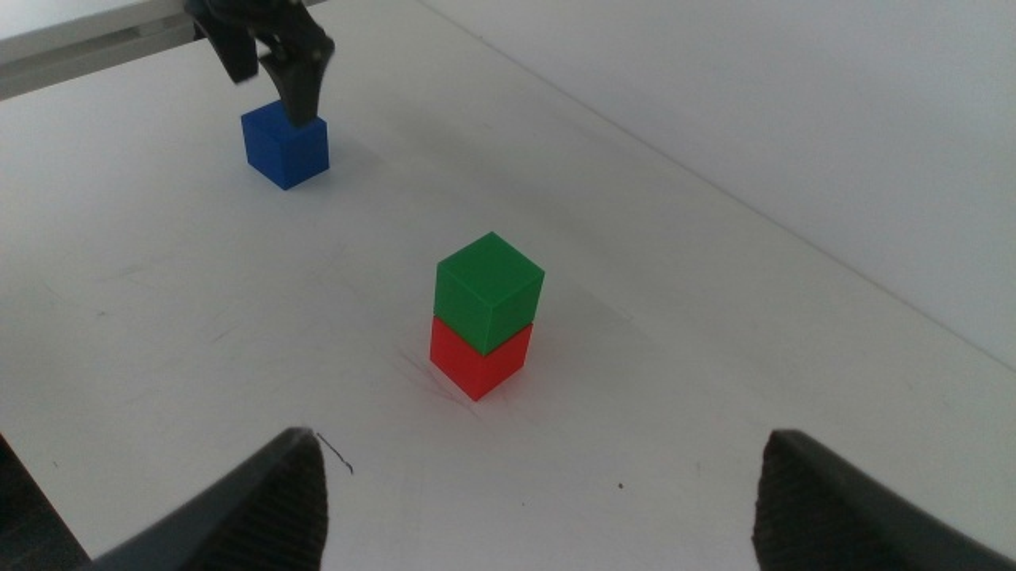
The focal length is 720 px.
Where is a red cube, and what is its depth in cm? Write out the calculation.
Position in the image: (478, 371)
Edge pixels: (431, 356), (523, 364)
Apparent size = sqrt((523 - 431)^2 + (364 - 356)^2) = 92 px
Real size: about 6.7 cm
Distance = focal length * real size / apparent size = 720 * 6.7 / 92 = 52.4 cm
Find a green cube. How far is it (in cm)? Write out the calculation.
Position in the image: (488, 276)
Edge pixels: (448, 257), (526, 325)
Apparent size = sqrt((526 - 448)^2 + (325 - 257)^2) = 103 px
Real size: about 7.1 cm
Distance = focal length * real size / apparent size = 720 * 7.1 / 103 = 49.6 cm
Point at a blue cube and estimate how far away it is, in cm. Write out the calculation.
Position in the image: (288, 149)
Edge pixels: (246, 151), (326, 138)
Apparent size = sqrt((326 - 246)^2 + (151 - 138)^2) = 81 px
Real size: about 7.0 cm
Distance = focal length * real size / apparent size = 720 * 7.0 / 81 = 62.2 cm
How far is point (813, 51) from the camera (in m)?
0.594
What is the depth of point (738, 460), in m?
0.507
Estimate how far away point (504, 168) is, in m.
0.695
